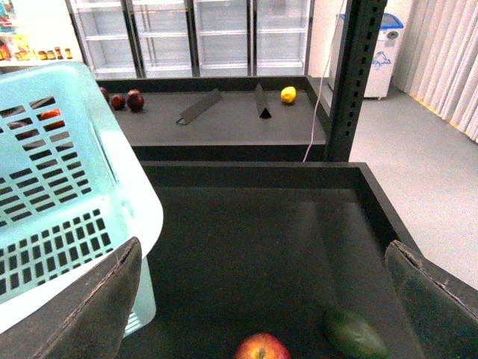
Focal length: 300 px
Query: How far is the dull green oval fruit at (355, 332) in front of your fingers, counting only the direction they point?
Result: 18.1 cm
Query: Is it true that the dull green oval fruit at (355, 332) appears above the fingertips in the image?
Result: No
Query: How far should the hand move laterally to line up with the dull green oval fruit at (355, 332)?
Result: Right: 15.6 cm
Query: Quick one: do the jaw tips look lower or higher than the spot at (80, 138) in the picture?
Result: Lower
